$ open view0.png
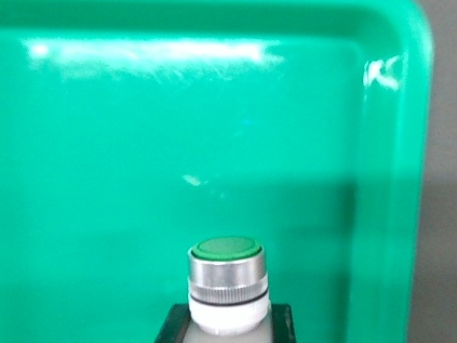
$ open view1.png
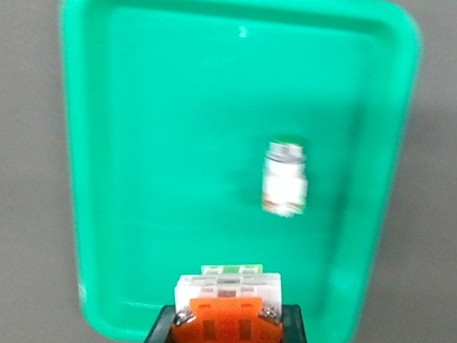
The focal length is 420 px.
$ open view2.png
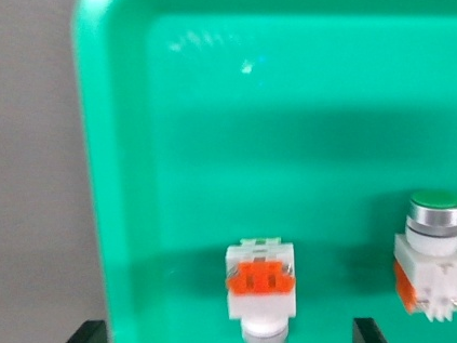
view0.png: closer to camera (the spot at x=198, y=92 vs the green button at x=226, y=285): The green button at x=226, y=285
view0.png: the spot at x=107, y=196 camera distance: 23.9 centimeters
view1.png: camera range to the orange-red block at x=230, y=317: 13.3 centimeters
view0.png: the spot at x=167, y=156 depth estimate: 23.3 centimeters
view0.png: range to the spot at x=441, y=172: 22.7 centimeters
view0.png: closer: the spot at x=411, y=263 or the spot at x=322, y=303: The spot at x=411, y=263
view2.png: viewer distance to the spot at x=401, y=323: 25.1 centimeters
